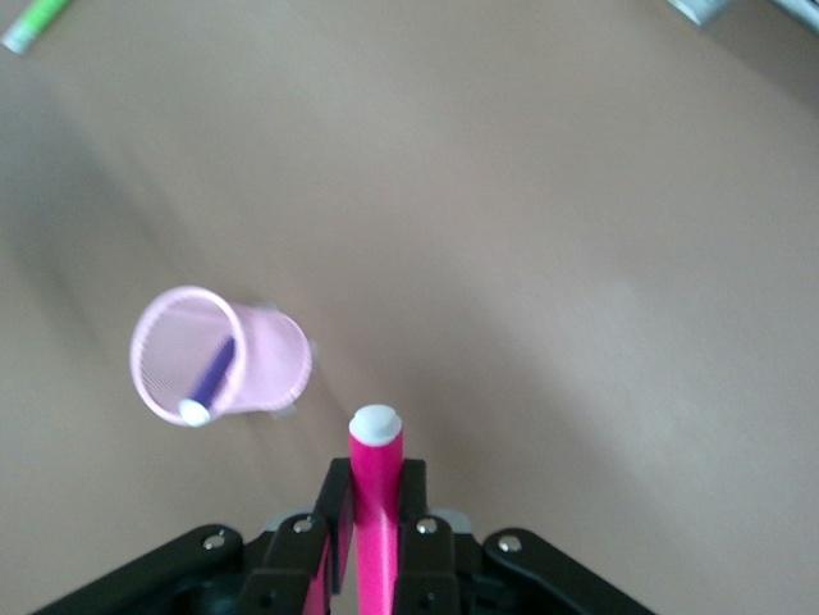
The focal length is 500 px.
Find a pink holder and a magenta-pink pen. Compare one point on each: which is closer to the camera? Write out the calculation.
Pink holder: pixel (186, 326), depth ≈ 35.2 cm
Magenta-pink pen: pixel (376, 432), depth ≈ 13.7 cm
Compare the depths: 13.7 < 35.2
Closer: magenta-pink pen
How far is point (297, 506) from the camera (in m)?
0.397
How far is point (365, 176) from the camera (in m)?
0.415
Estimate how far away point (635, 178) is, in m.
0.357
